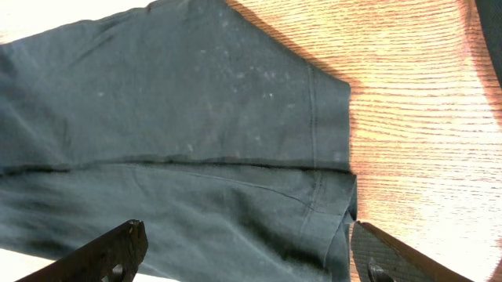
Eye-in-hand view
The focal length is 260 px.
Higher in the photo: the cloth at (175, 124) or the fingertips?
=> the cloth at (175, 124)
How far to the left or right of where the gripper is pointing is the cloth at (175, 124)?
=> left: 2.4in
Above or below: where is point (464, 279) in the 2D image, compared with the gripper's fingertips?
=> below
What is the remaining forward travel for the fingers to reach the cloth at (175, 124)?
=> around 4.9in
